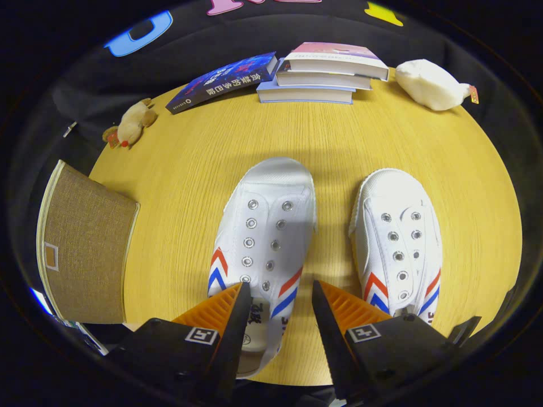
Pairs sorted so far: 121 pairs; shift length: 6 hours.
Find the depth of the spot at pixel (378, 225). Report lengths in cm. Answer: 12.9 cm.
When you look at this photo, can you tell me which of the two, the spot at pixel (302, 311) or the wooden table at (187, 146), is positioned farther away from the camera that took it? Answer: The wooden table at (187, 146).
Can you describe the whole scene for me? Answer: Two white canvas shoes with red and blue markings sit on a light wooden surface, with a two-fingered gripper with orange pads reaching toward them. Behind them are several books, a white plush-like item and a small brown toy, and a brown woven container stands on the left. The background is dark, with parts of colorful shapes along the top.
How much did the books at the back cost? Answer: Can't tell from the photo
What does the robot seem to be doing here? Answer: Handling a pair of shoes
What distance separates the spot at pixel (378, 225) from the spot at pixel (354, 187) in cm? Answer: 7.2 cm.
If I'm looking through this camera, how far away is the spot at pixel (205, 289) in cm? Answer: 18.7 cm.
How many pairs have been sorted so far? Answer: So far, 121 pairs have been sorted.
